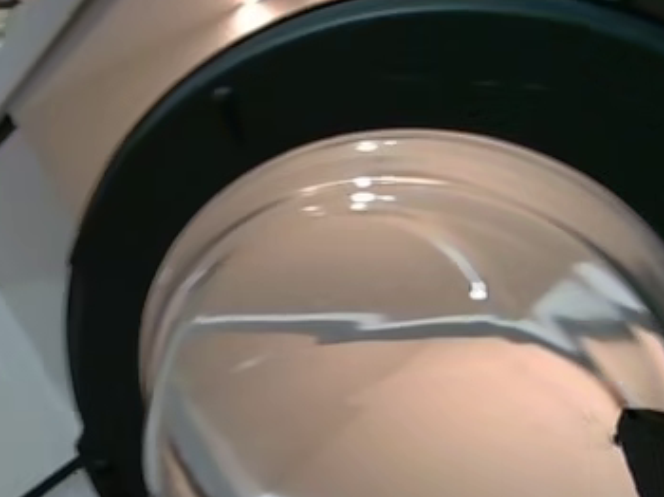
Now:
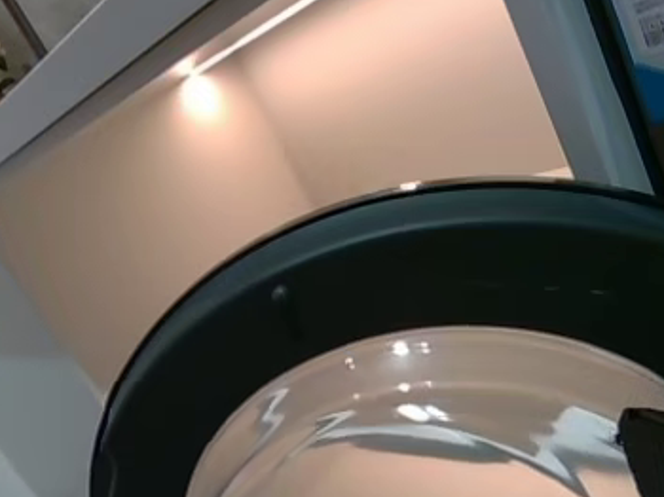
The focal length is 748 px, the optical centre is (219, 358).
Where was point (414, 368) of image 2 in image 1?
[353, 175]
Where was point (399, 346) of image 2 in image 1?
[338, 151]
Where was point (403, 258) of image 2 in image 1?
[337, 54]
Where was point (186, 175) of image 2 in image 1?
hidden
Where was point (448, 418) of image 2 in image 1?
[373, 213]
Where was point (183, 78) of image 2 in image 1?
[237, 6]
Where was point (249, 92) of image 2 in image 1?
hidden
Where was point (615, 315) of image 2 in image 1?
[548, 114]
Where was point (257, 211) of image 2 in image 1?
hidden
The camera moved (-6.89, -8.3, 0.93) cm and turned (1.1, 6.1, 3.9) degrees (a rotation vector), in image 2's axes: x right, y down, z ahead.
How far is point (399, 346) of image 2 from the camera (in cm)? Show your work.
Match in image 1: (338, 151)
Lens distortion: small
With the camera's turn undone = (338, 151) rotated by (-1.1, -6.1, -3.9) degrees = (243, 164)
Disparity in y = 164 − 346 = -182 px
Pixels from centre = 164 − 358 = -194 px
Depth = (focal length × move down − pixels from centre × move ahead) ÷ disparity = (748 × (-8.3) − (-194) × 0.93) ÷ (-182) = (-6208.4 − (-180.42)) ÷ (-182) = -6027.98 ÷ (-182) = 33.1 cm
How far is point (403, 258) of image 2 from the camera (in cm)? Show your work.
Match in image 1: (337, 54)
Lens distortion: small
With the camera's turn undone = (337, 54) rotated by (-1.1, -6.1, -3.9) degrees = (236, 69)
Disparity in y = 69 − 258 = -189 px
Pixels from centre = 69 − 358 = -289 px
Depth = (focal length × move down − pixels from centre × move ahead) ÷ disparity = (748 × (-8.3) − (-289) × 0.93) ÷ (-189) = (-6208.4 − (-268.77)) ÷ (-189) = -5939.63 ÷ (-189) = 31.4 cm
